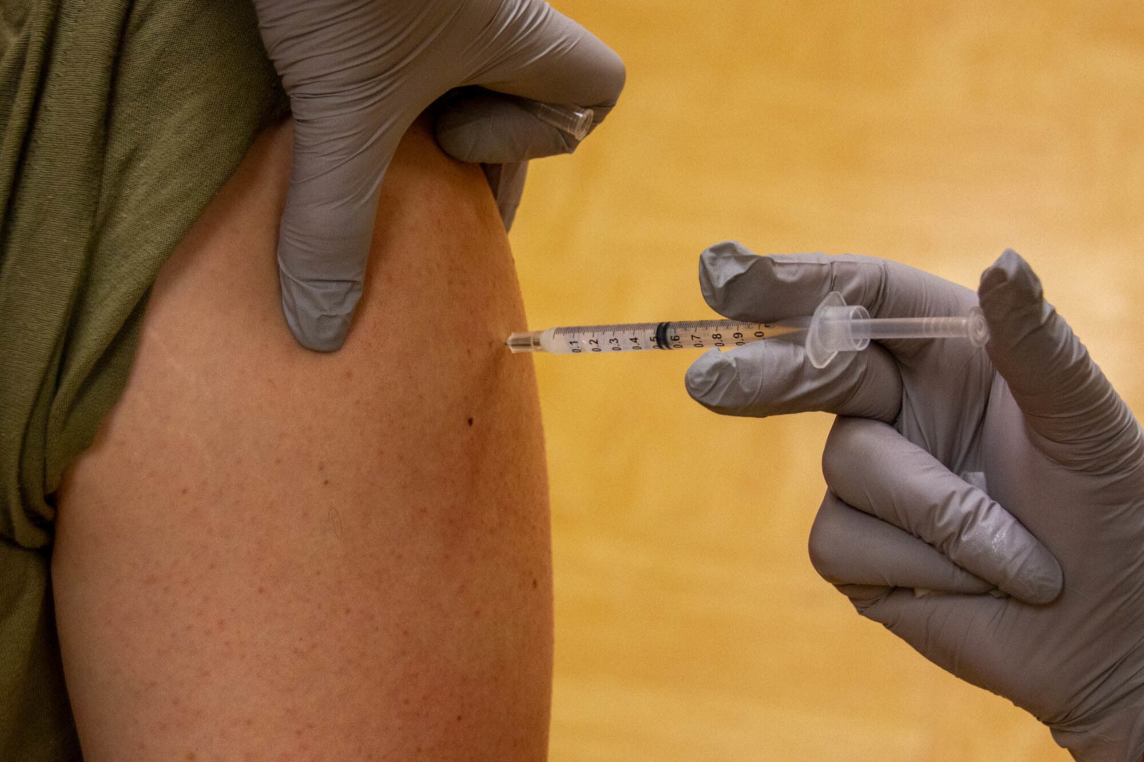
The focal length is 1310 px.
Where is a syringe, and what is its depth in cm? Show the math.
Location: (704, 335)
Edges: (505, 342), (986, 325)
Span in pixels = sqrt((986 - 505)^2 + (342 - 325)^2) = 481 px
Real span: about 13.0 cm
Distance from the camera = focal length * real span / span in pixels = 1310 * 13.0 / 481 = 35.4 cm
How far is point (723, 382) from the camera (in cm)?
34.1
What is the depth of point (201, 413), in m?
0.31
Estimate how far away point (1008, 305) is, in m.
0.30
